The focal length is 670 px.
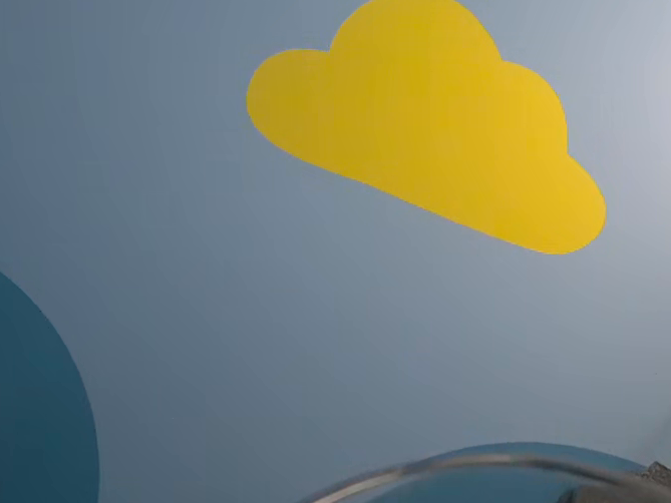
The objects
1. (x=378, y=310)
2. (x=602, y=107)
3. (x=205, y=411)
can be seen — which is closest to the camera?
(x=602, y=107)

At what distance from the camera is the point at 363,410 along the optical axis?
2.317 ft

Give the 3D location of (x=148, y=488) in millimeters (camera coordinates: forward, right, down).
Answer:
(764, -197, 247)

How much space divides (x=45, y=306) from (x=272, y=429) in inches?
10.05

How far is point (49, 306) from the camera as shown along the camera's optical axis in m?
0.769

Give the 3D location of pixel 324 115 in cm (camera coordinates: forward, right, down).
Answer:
(69.1, -0.3, -11.3)

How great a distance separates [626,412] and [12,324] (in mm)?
642

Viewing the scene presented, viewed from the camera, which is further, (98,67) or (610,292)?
(98,67)

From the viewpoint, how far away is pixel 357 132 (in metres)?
0.686

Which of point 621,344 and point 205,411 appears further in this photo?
point 205,411

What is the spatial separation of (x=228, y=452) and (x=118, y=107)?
335mm

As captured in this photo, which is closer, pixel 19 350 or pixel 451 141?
pixel 451 141

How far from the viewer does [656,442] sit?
641mm

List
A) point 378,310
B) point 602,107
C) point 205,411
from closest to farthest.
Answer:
point 602,107 → point 378,310 → point 205,411

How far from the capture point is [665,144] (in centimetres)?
62.3

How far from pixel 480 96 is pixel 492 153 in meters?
0.050

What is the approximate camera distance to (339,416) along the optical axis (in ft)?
2.337

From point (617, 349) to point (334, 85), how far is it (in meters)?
0.368

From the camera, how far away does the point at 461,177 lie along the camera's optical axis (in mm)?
667

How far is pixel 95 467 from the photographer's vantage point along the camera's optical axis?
0.774m

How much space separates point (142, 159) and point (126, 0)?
0.430 ft

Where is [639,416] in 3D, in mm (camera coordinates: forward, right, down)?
(643, 317, 161)

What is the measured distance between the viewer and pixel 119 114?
0.733 meters
